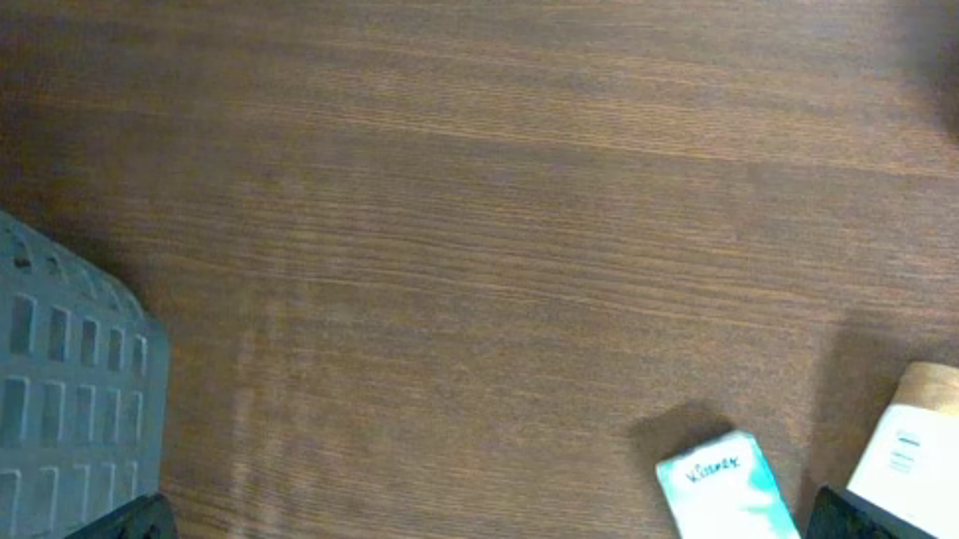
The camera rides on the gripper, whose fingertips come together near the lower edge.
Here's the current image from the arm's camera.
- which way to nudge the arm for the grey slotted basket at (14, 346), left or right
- Left
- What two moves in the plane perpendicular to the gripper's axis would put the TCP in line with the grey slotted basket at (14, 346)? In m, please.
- 0.197 metres to the left; 0.059 metres down
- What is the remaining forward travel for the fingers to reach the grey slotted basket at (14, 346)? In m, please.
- 0.153 metres
